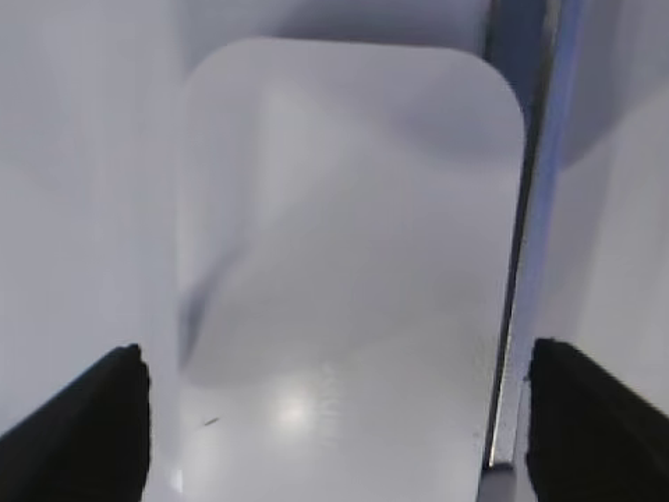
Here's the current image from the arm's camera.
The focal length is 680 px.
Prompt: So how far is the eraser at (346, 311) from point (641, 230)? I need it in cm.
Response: 8.3cm.

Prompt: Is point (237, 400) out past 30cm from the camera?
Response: No.

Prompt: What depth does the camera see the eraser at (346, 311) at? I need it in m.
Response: 0.129m.

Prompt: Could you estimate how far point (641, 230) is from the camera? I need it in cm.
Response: 16.6cm.

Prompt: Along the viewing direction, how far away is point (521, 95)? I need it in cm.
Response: 14.3cm.

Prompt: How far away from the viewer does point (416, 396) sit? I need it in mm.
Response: 135mm.

